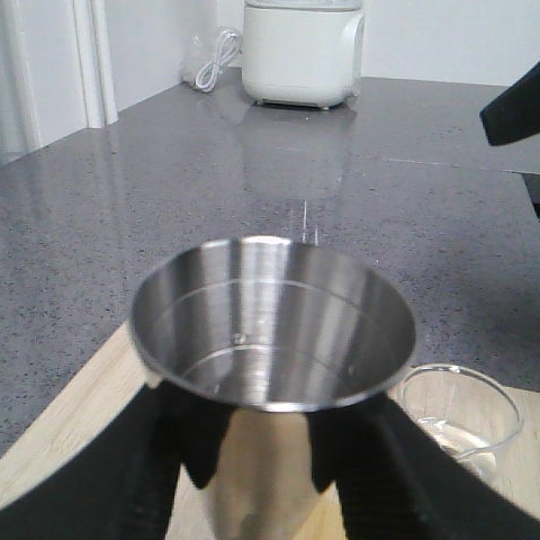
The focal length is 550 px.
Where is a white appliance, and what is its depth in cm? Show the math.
Pixel: (304, 50)
Endpoints: (242, 55), (361, 55)
Size in the image = 361 − 242 = 119 px
Actual size ≈ 21.3 cm
Depth = focal length × actual size ÷ size in the image = 550 × 21.3 ÷ 119 = 98.4 cm
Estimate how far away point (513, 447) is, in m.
0.293
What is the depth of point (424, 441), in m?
0.085
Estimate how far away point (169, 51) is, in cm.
109.4
